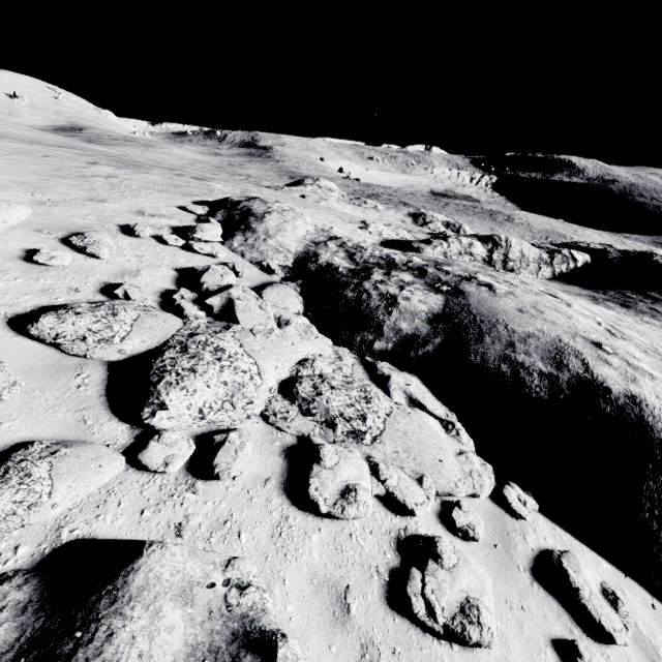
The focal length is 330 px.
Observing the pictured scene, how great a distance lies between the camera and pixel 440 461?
15.9 feet

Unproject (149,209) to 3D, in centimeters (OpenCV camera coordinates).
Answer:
(-521, -349, 949)

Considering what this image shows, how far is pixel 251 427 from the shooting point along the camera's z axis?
4.41 metres

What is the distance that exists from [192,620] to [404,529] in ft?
8.74

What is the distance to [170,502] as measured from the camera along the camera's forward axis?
3.27 metres

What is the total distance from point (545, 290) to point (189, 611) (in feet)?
39.6

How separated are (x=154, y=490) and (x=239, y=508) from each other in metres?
0.86

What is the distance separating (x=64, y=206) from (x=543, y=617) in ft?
37.4

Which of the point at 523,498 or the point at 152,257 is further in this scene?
the point at 152,257

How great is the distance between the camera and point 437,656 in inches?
123

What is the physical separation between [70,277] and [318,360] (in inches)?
171

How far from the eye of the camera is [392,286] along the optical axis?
7957 mm

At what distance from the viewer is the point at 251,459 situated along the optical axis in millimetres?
4020

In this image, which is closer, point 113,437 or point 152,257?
point 113,437

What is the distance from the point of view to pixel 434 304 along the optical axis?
25.0 feet

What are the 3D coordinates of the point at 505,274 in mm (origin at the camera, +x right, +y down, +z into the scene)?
(6068, -1963, 11523)

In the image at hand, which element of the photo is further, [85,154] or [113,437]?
[85,154]

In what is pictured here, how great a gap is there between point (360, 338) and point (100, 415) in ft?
15.1

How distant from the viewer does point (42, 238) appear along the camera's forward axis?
20.4ft

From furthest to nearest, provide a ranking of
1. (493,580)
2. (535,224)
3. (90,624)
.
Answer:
(535,224)
(493,580)
(90,624)

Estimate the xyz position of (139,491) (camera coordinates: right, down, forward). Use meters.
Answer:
(-1.87, 1.57, 3.23)

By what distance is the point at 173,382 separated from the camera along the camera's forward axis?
4008mm

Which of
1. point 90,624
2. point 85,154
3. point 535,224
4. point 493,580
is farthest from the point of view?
point 535,224
